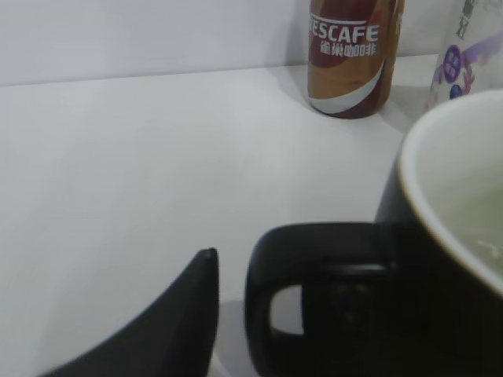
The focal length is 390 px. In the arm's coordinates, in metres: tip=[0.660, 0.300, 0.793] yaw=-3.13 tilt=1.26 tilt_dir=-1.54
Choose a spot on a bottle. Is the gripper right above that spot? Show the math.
Bottle: at (354, 33)
Spot straight below the gripper: (262, 343)
Gap right in the picture: about 0.056 m
Gap up in the picture: about 0.158 m
Picture right, in the arm's axes = (cos(yaw), sin(yaw)) = (cos(-3.13), sin(-3.13)) = (-1.000, -0.012)
Picture up, in the arm's axes = (-sin(yaw), cos(yaw)) = (0.012, -1.000)
Move = gap right * picture right + gap up * picture up = 0.056 * (-1.000, -0.012) + 0.158 * (0.012, -1.000) = (-0.054, -0.159) m
Target = tip + move = (0.660, 0.300) + (-0.054, -0.159) = (0.606, 0.141) m
Distance to move = sqrt((-0.054)^2 + (-0.159)^2) = 0.168 m
Lined up (within 0.02 m)? 0.168 >= 0.02, so no
